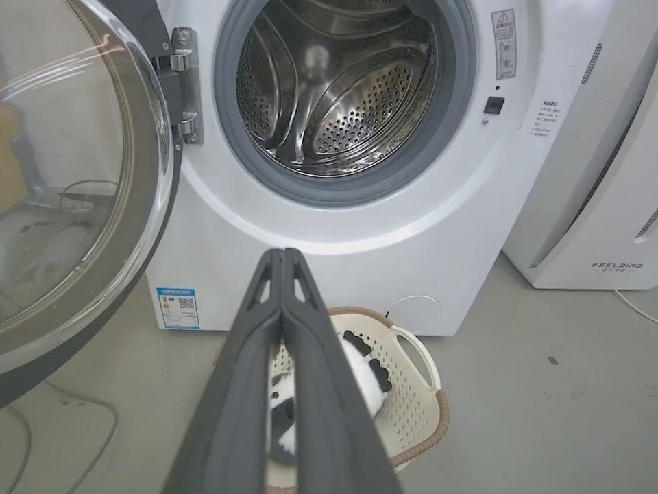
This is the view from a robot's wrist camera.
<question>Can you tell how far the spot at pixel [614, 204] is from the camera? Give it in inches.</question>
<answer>Around 30.2 inches.</answer>
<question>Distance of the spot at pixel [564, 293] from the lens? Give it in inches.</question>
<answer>Close to 37.3 inches.</answer>
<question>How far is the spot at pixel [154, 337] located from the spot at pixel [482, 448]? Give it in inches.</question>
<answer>It's about 24.9 inches.</answer>
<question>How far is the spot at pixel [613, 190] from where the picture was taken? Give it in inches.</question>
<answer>I'd say 29.4 inches.</answer>
